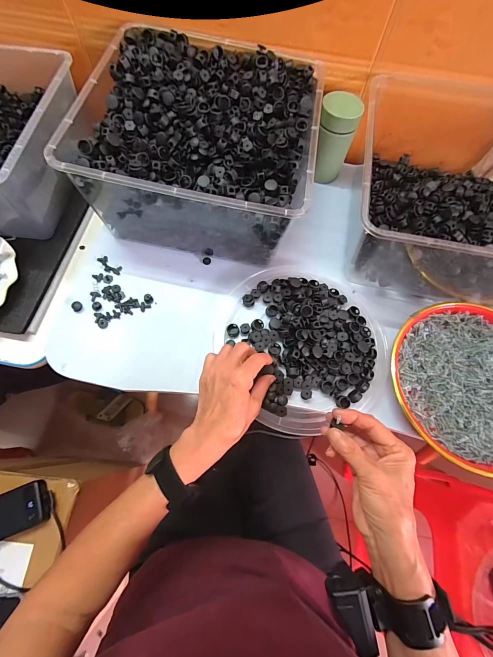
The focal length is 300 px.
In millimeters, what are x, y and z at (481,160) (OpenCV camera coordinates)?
(404, -290, 508)

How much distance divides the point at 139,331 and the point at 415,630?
412 mm

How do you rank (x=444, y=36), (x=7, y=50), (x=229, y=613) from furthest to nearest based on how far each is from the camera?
(x=7, y=50), (x=444, y=36), (x=229, y=613)

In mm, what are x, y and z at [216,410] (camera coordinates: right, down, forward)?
(-32, 86, 311)

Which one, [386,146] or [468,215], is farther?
[386,146]

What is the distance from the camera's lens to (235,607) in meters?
0.25

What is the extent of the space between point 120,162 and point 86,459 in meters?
1.03

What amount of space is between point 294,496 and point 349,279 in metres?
0.33

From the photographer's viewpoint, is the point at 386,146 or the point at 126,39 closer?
the point at 126,39

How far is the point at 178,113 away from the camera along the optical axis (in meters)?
0.41

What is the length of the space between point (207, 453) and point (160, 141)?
0.40 m

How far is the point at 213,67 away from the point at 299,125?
15.4cm

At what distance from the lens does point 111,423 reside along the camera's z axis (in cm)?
98.8

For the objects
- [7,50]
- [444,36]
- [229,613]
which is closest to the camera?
[229,613]

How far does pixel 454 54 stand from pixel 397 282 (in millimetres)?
310

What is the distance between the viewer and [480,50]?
39.3 cm

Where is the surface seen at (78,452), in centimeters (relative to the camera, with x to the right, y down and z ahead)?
(-58.0, 42.8, 102.1)

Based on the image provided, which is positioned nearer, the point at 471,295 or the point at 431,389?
the point at 431,389

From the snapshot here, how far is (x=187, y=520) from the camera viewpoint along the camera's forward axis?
1.496 ft

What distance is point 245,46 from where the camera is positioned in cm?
42.2

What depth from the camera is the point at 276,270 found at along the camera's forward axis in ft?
1.50

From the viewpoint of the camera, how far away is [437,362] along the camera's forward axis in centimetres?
39.6

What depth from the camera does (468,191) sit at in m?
0.46
